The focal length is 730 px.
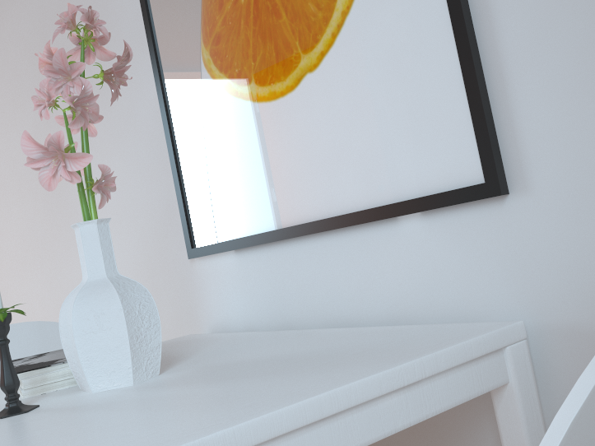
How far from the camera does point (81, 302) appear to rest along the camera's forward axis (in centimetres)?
100

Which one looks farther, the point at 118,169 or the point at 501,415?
the point at 118,169

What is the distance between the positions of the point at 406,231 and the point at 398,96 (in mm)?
203

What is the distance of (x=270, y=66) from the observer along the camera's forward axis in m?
1.29

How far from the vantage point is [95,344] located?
3.26 feet

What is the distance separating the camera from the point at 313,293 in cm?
130

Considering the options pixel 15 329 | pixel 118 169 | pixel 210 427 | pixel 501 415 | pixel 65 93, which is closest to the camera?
pixel 210 427

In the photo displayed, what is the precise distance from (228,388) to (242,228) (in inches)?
23.7

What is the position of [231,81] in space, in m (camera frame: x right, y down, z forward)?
(-0.13, -0.27, 1.39)

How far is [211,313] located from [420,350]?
772 mm

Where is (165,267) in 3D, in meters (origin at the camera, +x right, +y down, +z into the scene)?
(-0.31, 0.11, 1.69)

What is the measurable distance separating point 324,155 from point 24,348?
75cm

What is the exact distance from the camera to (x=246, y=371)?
37.3 inches

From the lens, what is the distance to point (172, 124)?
1.57 m

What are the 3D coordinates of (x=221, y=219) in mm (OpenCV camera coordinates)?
(-154, -8, 1471)

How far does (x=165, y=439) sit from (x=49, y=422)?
0.84 ft

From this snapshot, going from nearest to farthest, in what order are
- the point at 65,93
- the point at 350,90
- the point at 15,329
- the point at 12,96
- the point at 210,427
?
1. the point at 210,427
2. the point at 65,93
3. the point at 350,90
4. the point at 15,329
5. the point at 12,96

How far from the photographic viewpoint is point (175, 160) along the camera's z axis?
157 cm

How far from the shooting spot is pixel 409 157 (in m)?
1.08

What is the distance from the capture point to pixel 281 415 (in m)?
0.69

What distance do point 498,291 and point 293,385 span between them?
36cm

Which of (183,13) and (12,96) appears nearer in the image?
(183,13)

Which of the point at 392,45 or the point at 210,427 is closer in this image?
the point at 210,427
